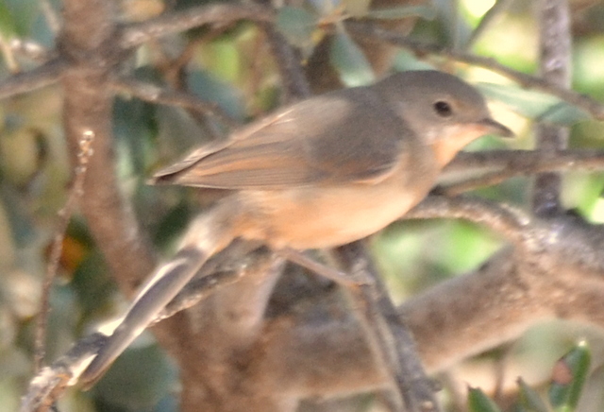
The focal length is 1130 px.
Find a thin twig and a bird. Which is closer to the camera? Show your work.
Thin twig: at (58, 244), depth ≈ 24.2 cm
Bird: at (312, 176), depth ≈ 29.3 cm
Depths: 24.2 < 29.3
Closer to the camera: thin twig
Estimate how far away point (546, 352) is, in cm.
38.7
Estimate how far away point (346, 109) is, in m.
0.307
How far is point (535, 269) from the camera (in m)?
0.281
